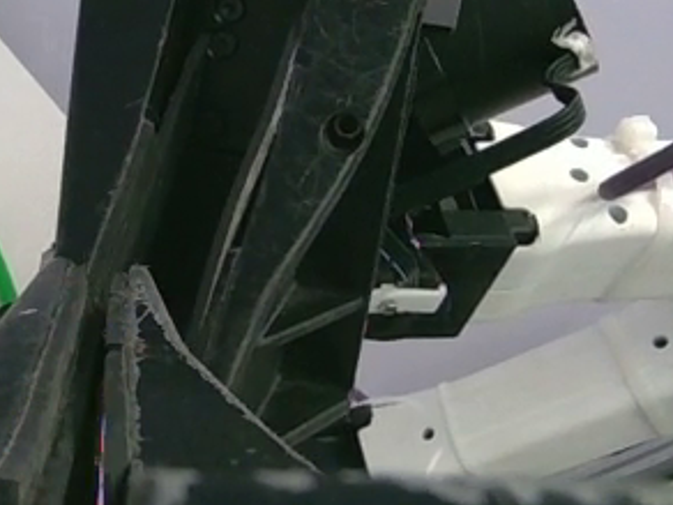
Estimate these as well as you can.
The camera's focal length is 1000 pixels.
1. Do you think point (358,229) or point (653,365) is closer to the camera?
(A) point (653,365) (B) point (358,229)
(B) point (358,229)
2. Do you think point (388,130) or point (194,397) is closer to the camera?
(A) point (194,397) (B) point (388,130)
(A) point (194,397)
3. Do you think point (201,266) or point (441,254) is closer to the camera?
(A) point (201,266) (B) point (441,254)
(A) point (201,266)
